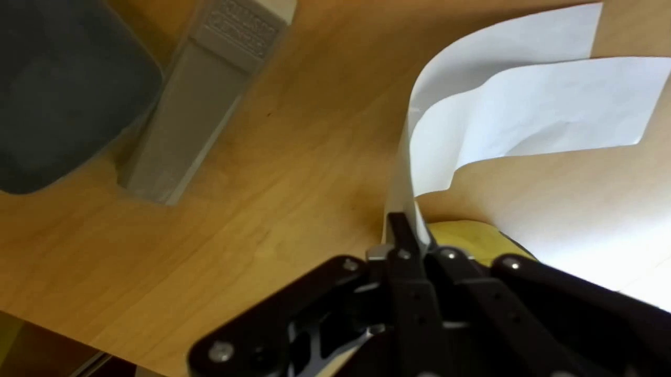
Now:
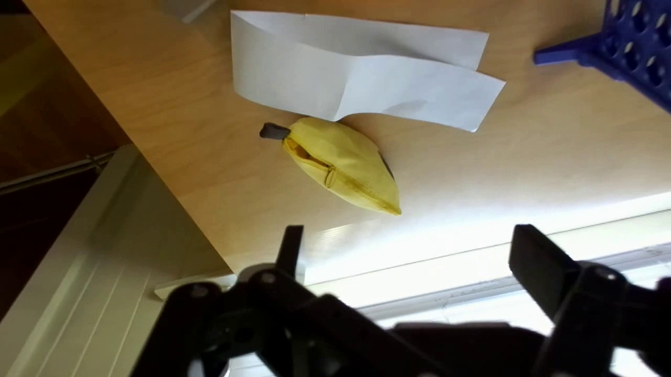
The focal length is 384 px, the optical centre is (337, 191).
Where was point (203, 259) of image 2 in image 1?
out of view
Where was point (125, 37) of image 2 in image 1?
[95, 257]
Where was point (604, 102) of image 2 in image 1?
out of view
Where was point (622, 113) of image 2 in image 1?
out of view
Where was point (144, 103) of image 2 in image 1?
[160, 324]
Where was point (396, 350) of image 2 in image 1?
on the gripper
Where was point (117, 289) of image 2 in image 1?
out of view
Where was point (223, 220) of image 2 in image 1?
out of view
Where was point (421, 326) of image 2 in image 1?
on the gripper
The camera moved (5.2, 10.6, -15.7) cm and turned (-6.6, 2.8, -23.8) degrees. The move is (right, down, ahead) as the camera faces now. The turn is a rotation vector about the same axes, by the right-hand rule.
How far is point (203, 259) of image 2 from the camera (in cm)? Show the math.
Same point in image 1: out of view, so can't triangulate
Depth by eye ~ 84.4 cm
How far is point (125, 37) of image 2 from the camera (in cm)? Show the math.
Same point in image 1: (95, 257)
Lens distortion: small
With the camera's turn undone = (95, 257) rotated by (6.6, -2.8, 23.8) degrees = (71, 105)
Parallax in y = 105 - 37 = 68 px
Pixels from centre = 105 - 191 = -86 px
Depth = (focal length * move down - pixels from centre * move ahead) / parallax = (384 * 10.6 - (-86) * (-15.7)) / 68 = (4070.4 - 1350.2) / 68 = 2720.2 / 68 = 40.0 cm
